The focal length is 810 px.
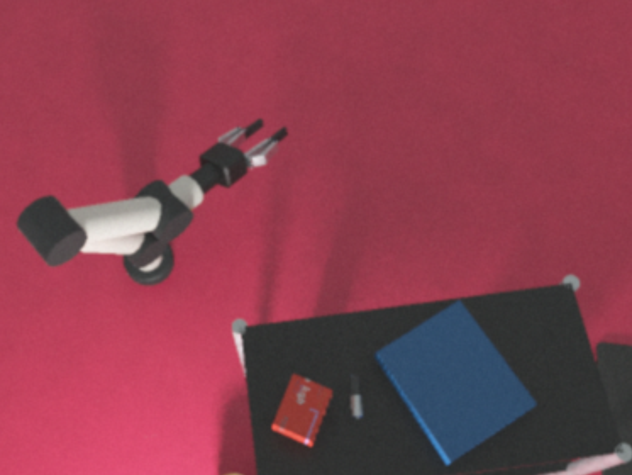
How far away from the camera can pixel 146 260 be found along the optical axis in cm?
143.8

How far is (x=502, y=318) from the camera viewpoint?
3.657 ft

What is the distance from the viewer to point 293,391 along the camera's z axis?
1.036m

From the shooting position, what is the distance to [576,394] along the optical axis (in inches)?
42.55

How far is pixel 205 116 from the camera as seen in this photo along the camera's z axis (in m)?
1.687

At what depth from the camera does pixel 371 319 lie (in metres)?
1.109

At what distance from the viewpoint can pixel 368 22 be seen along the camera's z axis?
178.0 centimetres

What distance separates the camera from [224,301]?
1.542m

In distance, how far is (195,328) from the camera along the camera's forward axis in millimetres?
1522
